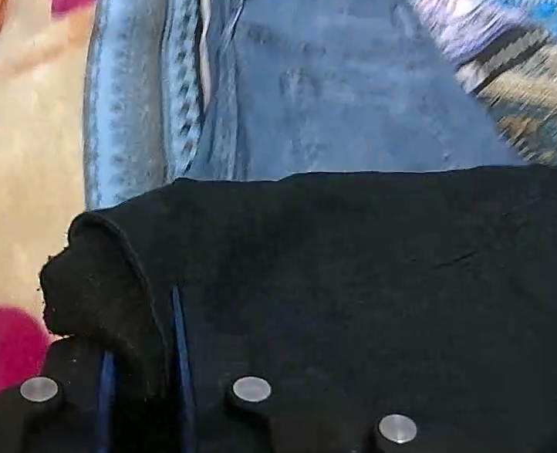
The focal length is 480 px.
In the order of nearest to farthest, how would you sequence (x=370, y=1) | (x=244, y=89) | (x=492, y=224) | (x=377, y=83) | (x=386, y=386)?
(x=386, y=386) → (x=492, y=224) → (x=244, y=89) → (x=377, y=83) → (x=370, y=1)

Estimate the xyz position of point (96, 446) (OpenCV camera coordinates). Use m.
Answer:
(-0.027, 0.036, 0.067)

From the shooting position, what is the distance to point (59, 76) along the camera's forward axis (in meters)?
0.286

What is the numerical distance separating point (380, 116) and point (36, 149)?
0.230m

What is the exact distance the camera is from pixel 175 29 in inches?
12.75

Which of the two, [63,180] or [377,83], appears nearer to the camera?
[63,180]

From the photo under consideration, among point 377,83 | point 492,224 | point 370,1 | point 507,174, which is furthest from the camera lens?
point 370,1

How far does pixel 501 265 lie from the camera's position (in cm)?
22.2

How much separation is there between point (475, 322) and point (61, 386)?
18.0 centimetres

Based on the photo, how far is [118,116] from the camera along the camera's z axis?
286 mm

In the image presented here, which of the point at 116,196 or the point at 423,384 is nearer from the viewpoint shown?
the point at 423,384

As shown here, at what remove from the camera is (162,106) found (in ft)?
1.004

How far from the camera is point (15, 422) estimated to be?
0.208ft

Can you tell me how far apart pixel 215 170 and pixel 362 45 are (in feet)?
0.552

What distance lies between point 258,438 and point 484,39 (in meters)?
0.415

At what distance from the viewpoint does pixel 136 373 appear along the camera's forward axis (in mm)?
90

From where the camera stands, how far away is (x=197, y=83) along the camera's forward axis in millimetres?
318

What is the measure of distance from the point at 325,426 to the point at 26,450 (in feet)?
0.157

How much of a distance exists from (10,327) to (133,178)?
0.115 m

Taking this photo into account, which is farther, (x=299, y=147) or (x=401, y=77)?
(x=401, y=77)

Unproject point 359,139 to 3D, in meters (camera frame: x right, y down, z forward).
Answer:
(0.056, -0.056, 0.313)

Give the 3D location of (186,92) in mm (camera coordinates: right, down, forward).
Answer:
(-62, -92, 316)

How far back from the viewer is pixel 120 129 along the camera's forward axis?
28.2cm
